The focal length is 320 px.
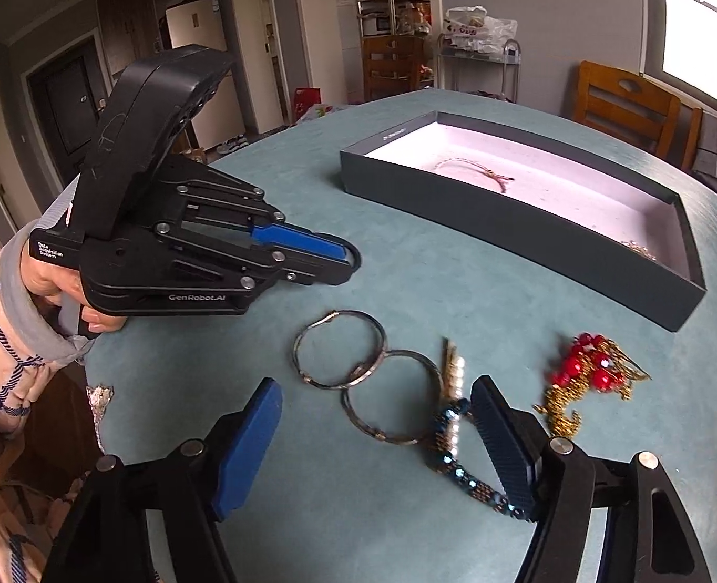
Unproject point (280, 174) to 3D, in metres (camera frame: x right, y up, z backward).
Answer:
(-0.088, 0.131, -0.339)

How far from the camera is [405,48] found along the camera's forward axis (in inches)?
51.51

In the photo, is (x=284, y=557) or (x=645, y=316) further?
(x=645, y=316)

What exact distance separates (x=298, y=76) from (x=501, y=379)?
2.656 metres

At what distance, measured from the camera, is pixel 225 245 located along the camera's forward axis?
14.8 cm

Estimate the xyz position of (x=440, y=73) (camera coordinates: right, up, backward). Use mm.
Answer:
(387, 1073, -1289)

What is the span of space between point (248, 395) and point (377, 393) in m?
0.064

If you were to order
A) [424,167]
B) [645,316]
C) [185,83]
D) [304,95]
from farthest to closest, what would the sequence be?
[304,95] > [424,167] > [645,316] > [185,83]

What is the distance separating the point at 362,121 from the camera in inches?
18.06

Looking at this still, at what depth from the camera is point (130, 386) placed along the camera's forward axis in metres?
0.158

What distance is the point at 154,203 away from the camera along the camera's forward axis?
14.2cm

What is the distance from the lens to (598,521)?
0.081 metres

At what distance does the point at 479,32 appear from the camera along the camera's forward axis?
84.8 cm

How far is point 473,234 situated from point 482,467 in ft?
0.522

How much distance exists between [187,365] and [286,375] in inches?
2.52

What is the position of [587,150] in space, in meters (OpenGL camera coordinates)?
(0.332, 0.213, -0.354)

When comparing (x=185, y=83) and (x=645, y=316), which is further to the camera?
(x=645, y=316)

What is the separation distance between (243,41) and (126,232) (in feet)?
11.360

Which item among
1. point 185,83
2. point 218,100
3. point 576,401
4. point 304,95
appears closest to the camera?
point 185,83

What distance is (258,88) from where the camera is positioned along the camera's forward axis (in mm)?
2753

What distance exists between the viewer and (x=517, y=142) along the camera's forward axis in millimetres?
294

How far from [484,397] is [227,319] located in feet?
0.509

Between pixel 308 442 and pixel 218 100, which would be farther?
pixel 218 100
